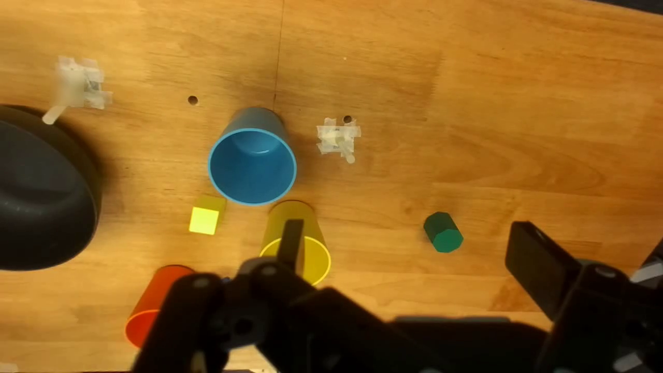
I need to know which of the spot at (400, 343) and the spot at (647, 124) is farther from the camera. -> the spot at (647, 124)
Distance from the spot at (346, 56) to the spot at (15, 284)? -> about 488 mm
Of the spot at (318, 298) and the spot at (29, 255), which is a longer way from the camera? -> the spot at (29, 255)
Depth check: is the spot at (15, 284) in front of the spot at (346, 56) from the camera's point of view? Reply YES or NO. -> NO
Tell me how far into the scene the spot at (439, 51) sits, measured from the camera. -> about 385 mm
